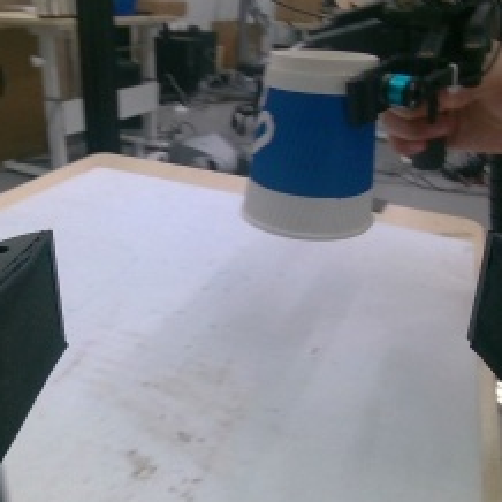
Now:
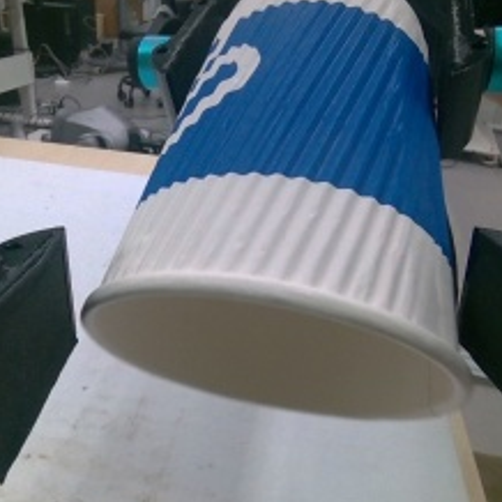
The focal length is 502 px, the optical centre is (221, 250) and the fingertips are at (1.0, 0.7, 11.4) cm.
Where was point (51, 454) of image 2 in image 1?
[162, 386]
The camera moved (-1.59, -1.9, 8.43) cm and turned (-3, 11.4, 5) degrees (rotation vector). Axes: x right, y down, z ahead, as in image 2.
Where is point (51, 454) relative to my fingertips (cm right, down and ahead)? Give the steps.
Same point in image 1: (162, 386)
Lens distortion: small
Without the rotation = (162, 386) rotated by (3, -11.4, -5) degrees = (70, 372)
Shift in y = 372 − 454 = -82 px
Pixels from centre = 372 − 250 = 122 px
Depth = (focal length × move down − pixels from centre × move ahead) ÷ shift = (502 × (-1.9) − 122 × 8.43) ÷ (-82) = (-953.8 − 1028.46) ÷ (-82) = -1982.26 ÷ (-82) = 24.2 cm
Right of the camera = (x − centre x) × depth ÷ focal length = (51 − 221) × 24.2 ÷ 502 = -8.2 cm
Down from the camera = (y − centre y) × depth ÷ focal length = (454 − 250) × 24.2 ÷ 502 = 9.8 cm
From the fingertips = (right, down, depth) − fingertips = (-8.2, 9.8, 24.2) − (1.0, 0.7, 11.4) = (-9.2, 9.1, 12.8) cm
Between the fingers? no
